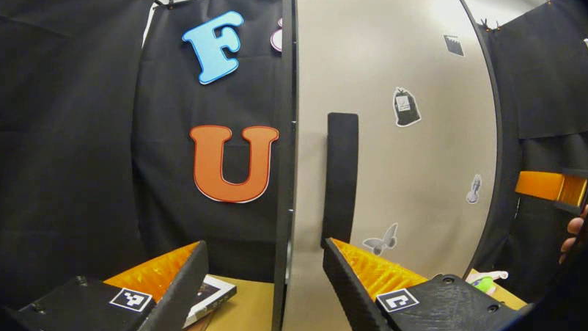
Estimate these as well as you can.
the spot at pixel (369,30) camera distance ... 0.28 meters
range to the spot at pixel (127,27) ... 0.58 meters
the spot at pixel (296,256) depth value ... 0.30 meters
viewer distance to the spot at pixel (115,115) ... 0.62 meters
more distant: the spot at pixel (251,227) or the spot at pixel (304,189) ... the spot at pixel (251,227)
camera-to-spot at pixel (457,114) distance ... 0.29 meters
